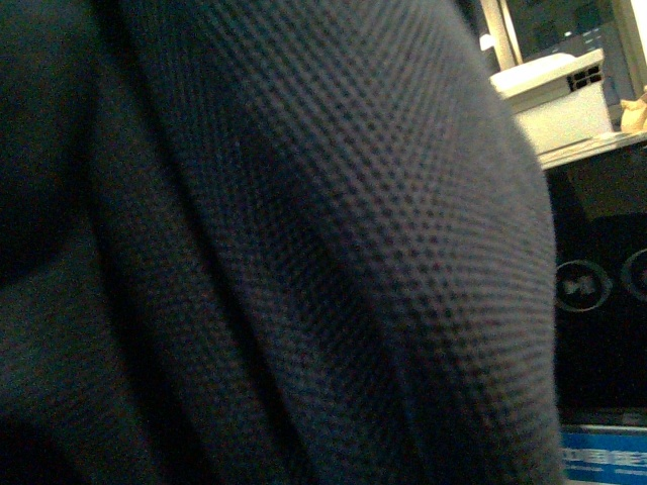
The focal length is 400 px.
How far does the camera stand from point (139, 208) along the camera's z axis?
59 millimetres

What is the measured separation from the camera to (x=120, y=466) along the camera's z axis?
6.1cm

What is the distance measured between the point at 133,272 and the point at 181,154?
19mm

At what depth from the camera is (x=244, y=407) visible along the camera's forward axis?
6.0 centimetres

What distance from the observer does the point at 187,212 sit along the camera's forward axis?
0.201ft

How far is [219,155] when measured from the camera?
0.06 m

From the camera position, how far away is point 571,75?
20.29 inches

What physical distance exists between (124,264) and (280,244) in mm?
24

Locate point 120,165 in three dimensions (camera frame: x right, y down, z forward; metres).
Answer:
(-0.030, -0.012, 0.059)

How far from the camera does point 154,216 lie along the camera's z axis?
5.9 centimetres

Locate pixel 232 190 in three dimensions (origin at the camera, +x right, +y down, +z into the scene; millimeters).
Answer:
(-13, -8, 58)

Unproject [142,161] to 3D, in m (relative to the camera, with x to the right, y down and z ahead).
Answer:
(-0.027, -0.013, 0.060)

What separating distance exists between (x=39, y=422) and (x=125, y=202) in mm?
33

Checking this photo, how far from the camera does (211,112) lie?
0.06 m

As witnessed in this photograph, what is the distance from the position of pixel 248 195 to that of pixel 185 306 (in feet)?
0.06

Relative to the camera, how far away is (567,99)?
518 millimetres

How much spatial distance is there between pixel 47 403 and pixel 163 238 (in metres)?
0.03

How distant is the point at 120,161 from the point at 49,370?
32 millimetres
